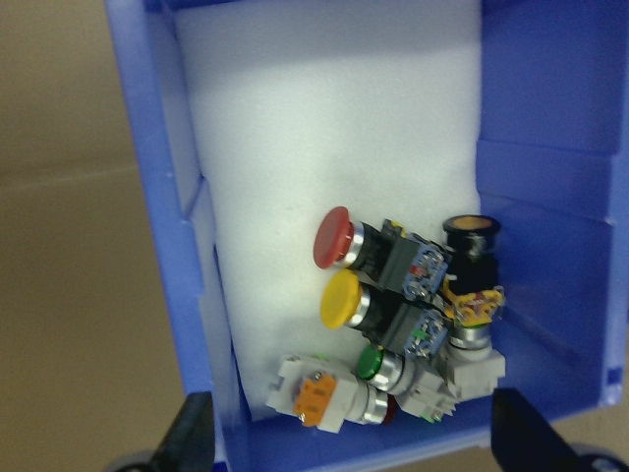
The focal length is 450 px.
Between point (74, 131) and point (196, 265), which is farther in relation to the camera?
point (74, 131)

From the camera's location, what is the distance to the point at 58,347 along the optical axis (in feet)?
1.00

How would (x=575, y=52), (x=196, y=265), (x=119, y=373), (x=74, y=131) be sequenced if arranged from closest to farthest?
(x=196, y=265), (x=575, y=52), (x=74, y=131), (x=119, y=373)

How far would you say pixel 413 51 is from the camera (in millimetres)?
281

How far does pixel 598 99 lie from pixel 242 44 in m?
0.19

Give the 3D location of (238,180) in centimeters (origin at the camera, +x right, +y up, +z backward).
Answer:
(-4.9, 3.3, -27.7)

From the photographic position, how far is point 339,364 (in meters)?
0.30

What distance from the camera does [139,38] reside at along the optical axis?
0.545 ft

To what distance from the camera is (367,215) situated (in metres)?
0.30

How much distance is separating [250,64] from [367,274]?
14.3 cm

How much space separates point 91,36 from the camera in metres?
0.26

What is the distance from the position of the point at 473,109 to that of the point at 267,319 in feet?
0.64

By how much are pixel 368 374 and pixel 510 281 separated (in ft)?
0.36

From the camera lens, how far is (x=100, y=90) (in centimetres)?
26.8

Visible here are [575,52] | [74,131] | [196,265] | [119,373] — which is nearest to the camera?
[196,265]

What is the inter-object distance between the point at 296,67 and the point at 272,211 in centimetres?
8.8

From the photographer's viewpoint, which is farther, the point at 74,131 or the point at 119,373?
the point at 119,373

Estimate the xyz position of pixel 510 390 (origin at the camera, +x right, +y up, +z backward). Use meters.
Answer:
(0.059, -0.048, -0.140)

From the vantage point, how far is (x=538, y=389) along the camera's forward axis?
0.28 m

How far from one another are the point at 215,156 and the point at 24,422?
0.23m

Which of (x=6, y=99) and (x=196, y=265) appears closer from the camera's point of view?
(x=196, y=265)

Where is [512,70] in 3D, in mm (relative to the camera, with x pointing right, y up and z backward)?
(114, 97, -268)

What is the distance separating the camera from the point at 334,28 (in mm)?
268
